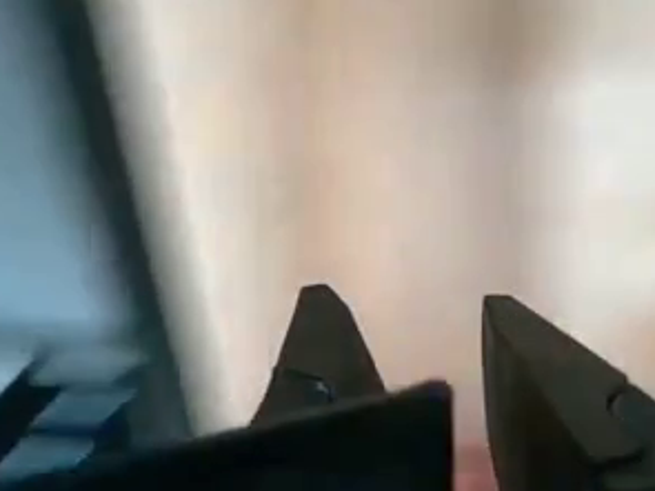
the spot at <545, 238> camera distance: 16.1cm.
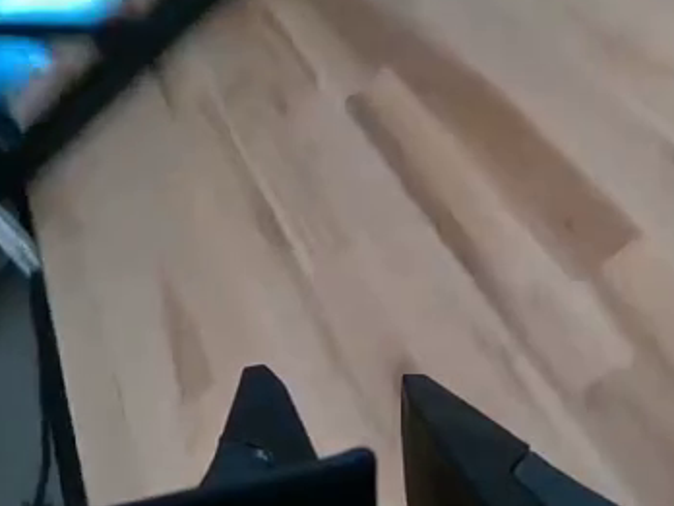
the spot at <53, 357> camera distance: 53.8cm.
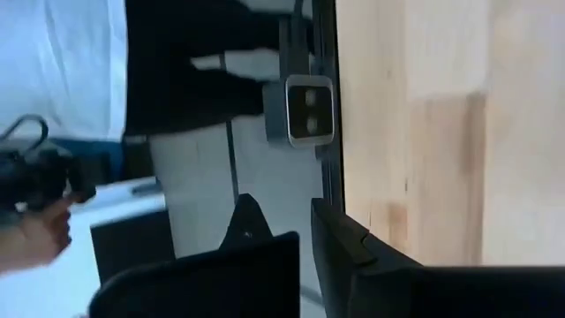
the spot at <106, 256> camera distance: 234.6cm.
